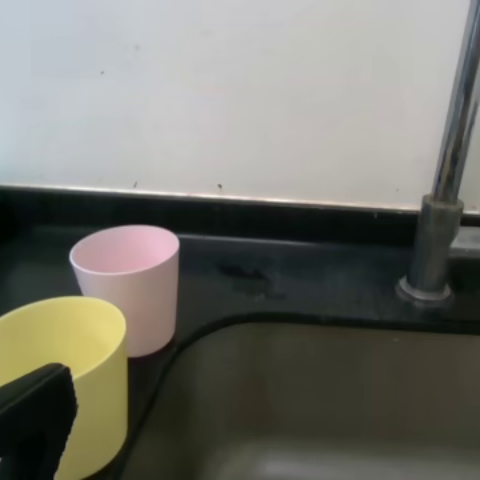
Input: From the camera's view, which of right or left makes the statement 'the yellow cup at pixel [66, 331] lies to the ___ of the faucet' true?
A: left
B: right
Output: A
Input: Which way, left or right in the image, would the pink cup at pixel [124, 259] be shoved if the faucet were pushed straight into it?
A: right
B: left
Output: B
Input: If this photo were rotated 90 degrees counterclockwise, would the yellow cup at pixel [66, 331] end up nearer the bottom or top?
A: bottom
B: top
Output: A
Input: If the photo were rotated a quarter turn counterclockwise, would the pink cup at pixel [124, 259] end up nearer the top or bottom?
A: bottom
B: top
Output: A
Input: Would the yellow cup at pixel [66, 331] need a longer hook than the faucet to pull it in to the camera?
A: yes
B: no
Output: B
